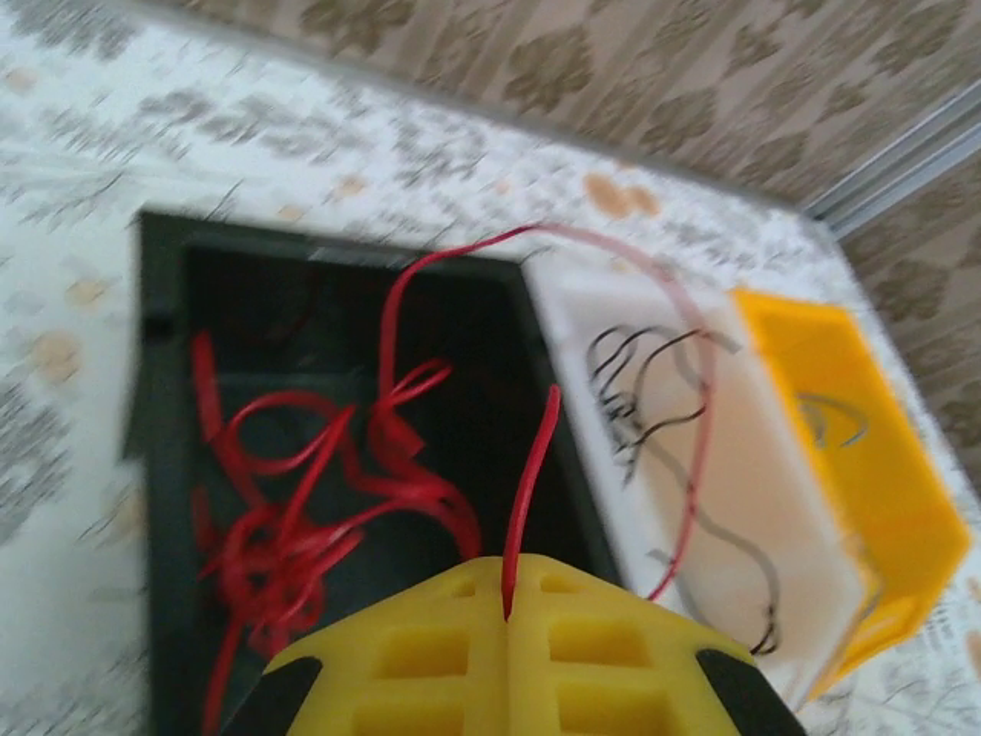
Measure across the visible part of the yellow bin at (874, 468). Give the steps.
Real size: about 18.0 cm
Edges: (828, 306), (896, 642)
Apparent size = sqrt((896 - 828)^2 + (642 - 306)^2) = 343 px
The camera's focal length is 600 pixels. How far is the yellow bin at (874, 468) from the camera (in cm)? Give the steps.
Depth = focal length * real size / apparent size = 600 * 18.0 / 343 = 31.5 cm
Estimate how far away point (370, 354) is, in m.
0.23
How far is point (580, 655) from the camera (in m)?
0.07
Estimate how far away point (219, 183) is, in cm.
25.3
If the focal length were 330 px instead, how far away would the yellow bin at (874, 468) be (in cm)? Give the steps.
Depth = focal length * real size / apparent size = 330 * 18.0 / 343 = 17.3 cm
